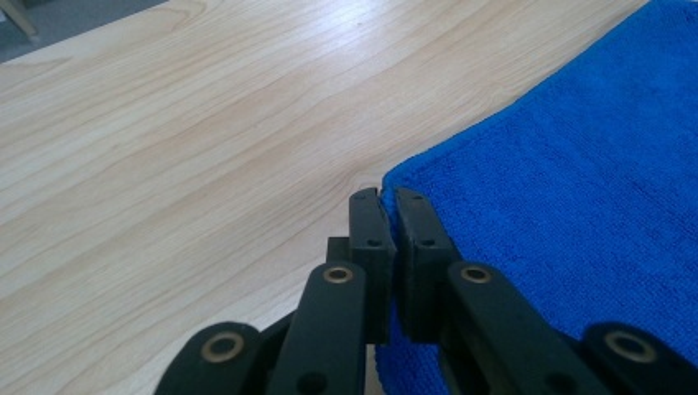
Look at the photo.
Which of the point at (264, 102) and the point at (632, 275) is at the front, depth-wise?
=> the point at (632, 275)
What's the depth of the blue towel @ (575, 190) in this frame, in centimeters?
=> 16.5 centimetres
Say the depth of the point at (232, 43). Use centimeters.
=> 20.6 centimetres
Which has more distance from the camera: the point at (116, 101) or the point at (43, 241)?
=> the point at (116, 101)
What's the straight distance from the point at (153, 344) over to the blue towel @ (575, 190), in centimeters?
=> 19.0 centimetres
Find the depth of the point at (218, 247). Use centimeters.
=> 15.0 centimetres
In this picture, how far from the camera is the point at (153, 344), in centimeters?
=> 13.3 centimetres
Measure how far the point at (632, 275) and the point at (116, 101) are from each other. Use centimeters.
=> 24.9 centimetres
